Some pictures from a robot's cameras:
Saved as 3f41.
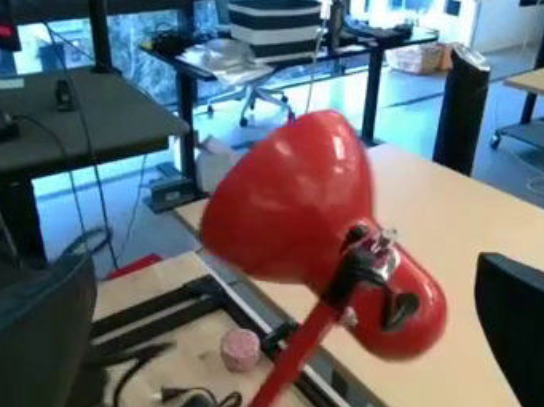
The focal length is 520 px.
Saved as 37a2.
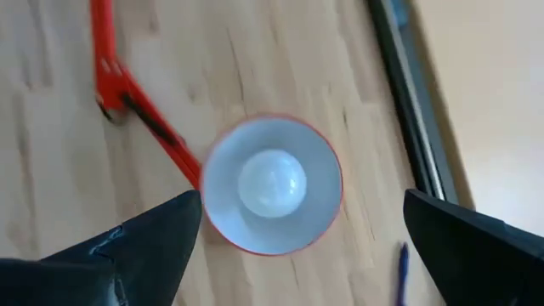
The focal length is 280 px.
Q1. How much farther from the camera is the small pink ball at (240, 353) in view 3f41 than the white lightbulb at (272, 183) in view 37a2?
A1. 58.7 centimetres.

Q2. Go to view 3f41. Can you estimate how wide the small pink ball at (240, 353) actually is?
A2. 6.4 centimetres.

